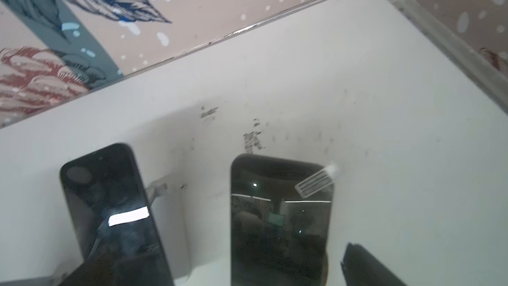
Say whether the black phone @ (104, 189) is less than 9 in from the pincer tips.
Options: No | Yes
Yes
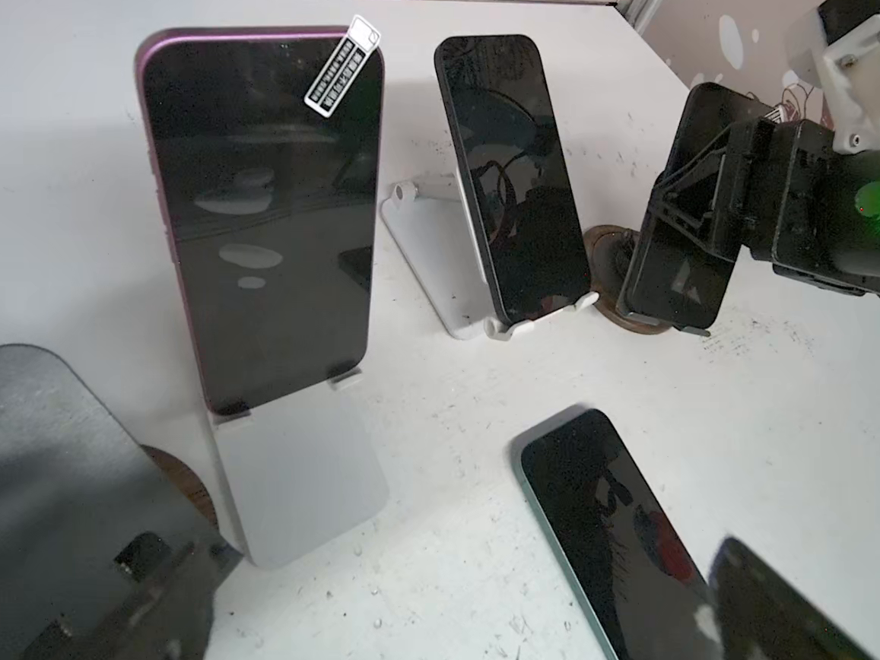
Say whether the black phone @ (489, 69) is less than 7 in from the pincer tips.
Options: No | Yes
No
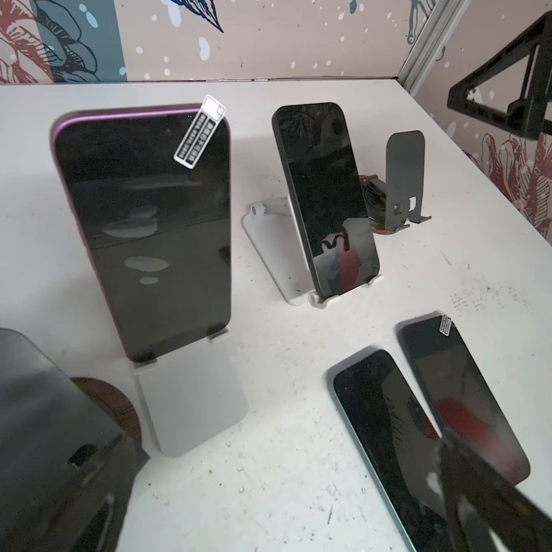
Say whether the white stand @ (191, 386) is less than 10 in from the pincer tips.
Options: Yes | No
Yes
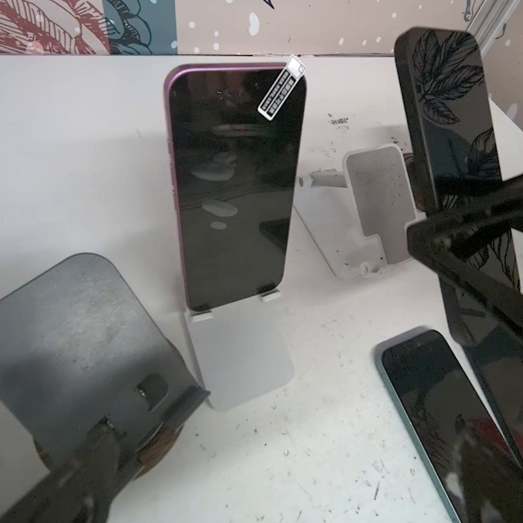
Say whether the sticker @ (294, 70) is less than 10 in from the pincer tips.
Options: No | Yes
Yes
